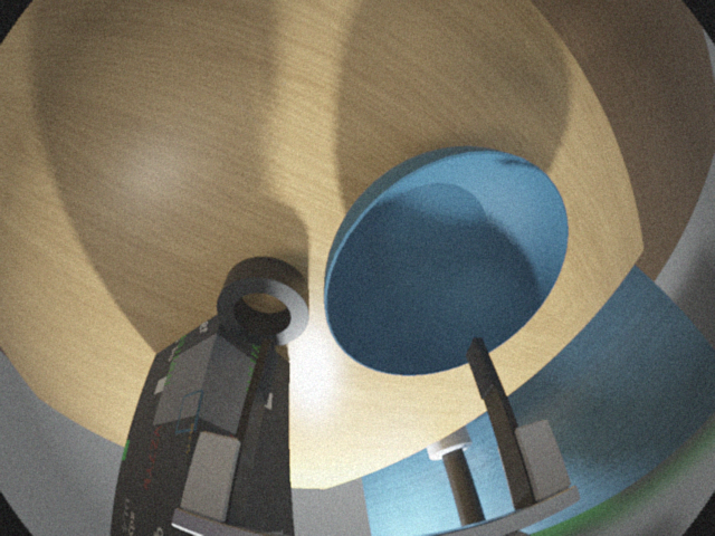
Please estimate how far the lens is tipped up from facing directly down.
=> 35 deg.
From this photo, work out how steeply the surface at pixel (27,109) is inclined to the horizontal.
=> 0 deg.
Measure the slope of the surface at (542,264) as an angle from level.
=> 81 deg.
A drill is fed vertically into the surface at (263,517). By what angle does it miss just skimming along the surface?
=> 0 deg.
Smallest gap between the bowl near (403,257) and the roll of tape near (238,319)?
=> 1.7 centimeters.
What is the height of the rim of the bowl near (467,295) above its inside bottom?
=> 4.3 centimeters.
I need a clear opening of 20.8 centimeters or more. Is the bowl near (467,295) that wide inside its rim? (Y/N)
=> N.
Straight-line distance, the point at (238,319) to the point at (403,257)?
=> 9.8 centimeters.
